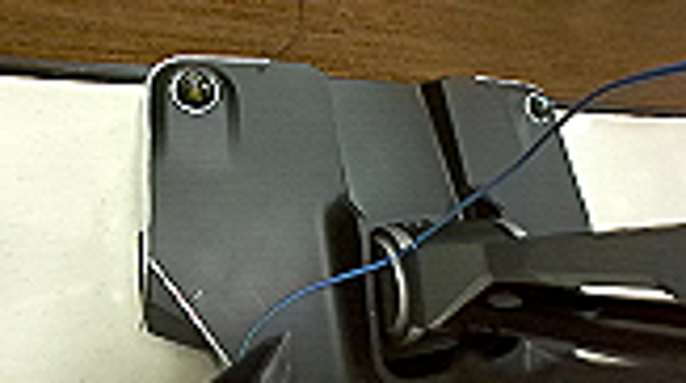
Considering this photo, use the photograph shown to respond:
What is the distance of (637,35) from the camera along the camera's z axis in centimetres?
122.3

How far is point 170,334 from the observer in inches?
16.92

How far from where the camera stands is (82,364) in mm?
489

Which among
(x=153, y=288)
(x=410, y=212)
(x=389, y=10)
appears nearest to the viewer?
(x=153, y=288)

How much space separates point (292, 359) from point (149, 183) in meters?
0.250

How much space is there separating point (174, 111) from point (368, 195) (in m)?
0.265

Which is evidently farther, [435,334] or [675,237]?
[435,334]

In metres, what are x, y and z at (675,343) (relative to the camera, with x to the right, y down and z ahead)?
(0.200, 0.091, 0.229)

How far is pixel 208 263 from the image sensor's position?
42.0 cm

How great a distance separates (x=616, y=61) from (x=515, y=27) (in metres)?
0.411

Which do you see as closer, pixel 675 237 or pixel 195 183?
pixel 675 237

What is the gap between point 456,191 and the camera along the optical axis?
586 mm

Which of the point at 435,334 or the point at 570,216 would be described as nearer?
the point at 435,334

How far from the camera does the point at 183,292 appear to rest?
1.328 feet

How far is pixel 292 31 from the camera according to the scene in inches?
32.03

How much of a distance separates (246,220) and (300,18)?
55.9cm

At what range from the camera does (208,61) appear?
18.65 inches

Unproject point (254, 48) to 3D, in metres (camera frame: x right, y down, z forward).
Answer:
(-0.179, -0.291, 0.774)

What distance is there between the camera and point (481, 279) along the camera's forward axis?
1.087 ft

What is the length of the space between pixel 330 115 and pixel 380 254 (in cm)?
20.4

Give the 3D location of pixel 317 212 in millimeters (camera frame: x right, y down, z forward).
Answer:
(-31, 26, 468)

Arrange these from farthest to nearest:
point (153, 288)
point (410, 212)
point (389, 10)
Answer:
point (389, 10)
point (410, 212)
point (153, 288)

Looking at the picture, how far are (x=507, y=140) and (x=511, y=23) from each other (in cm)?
60.7
